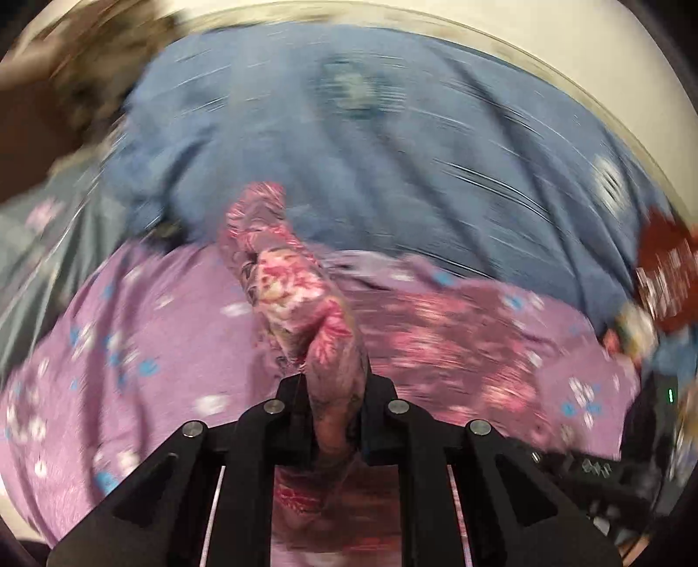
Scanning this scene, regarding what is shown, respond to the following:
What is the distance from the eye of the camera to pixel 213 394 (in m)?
0.198

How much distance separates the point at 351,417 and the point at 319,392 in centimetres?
1.4

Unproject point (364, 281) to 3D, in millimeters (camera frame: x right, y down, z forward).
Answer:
(39, -5, 357)

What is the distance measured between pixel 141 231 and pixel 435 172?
51.2 cm

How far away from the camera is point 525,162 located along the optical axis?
12.24 inches

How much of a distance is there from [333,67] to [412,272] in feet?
1.130

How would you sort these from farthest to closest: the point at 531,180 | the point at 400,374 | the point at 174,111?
the point at 174,111 > the point at 531,180 > the point at 400,374

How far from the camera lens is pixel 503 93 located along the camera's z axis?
0.292 m

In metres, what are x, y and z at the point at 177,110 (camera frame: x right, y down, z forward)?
(-0.302, -0.334, 0.363)

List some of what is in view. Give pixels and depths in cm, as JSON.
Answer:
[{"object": "blue plaid sheet", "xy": [393, 143], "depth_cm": 34.2}, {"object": "lilac flowered cloth", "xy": [144, 349], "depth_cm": 22.0}]

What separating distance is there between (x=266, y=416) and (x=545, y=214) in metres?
0.470

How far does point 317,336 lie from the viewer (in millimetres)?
83

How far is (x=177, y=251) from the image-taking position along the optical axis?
1.207 feet

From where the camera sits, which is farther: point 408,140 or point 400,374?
point 408,140

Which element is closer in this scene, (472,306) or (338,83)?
(472,306)

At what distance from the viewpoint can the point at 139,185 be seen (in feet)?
1.254

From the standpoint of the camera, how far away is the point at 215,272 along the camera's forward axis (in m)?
0.335

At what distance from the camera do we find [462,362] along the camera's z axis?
22.6 centimetres
